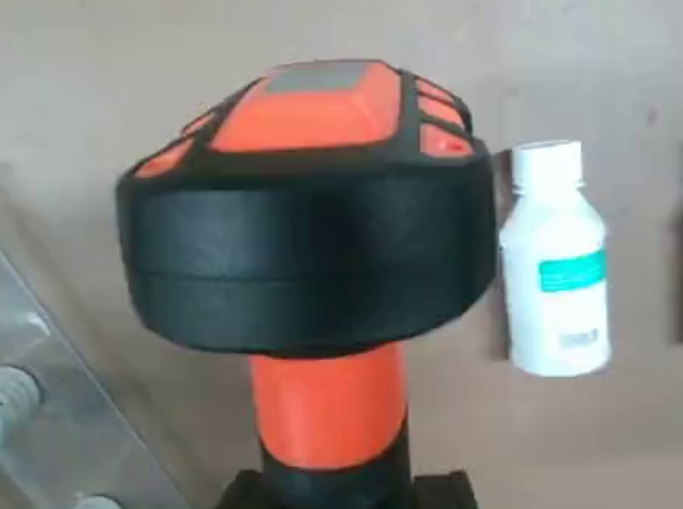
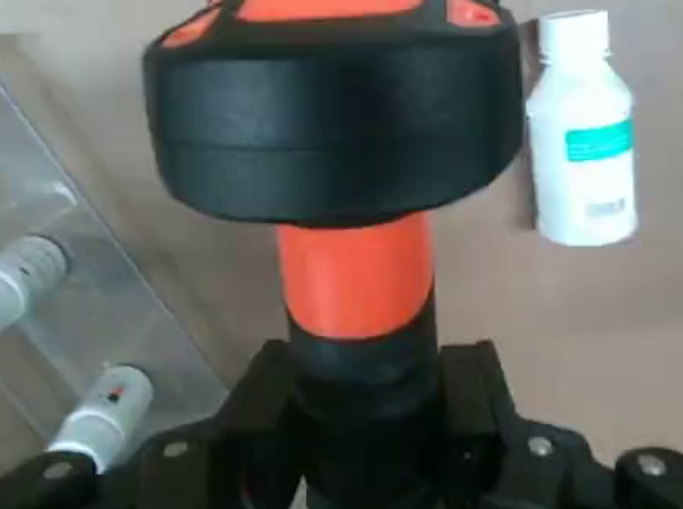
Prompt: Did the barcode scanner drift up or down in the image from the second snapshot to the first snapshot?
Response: Down

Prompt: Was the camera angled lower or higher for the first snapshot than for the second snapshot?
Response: Higher

